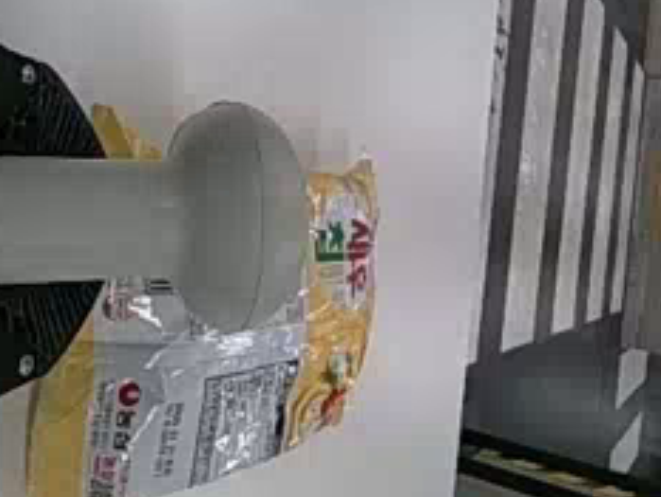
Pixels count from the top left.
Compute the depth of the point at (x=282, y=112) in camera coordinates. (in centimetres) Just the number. 39.4
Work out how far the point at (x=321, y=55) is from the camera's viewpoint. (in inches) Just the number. 16.6
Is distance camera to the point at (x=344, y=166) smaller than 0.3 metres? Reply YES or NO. NO
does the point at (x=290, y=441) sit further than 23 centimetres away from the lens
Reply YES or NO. YES
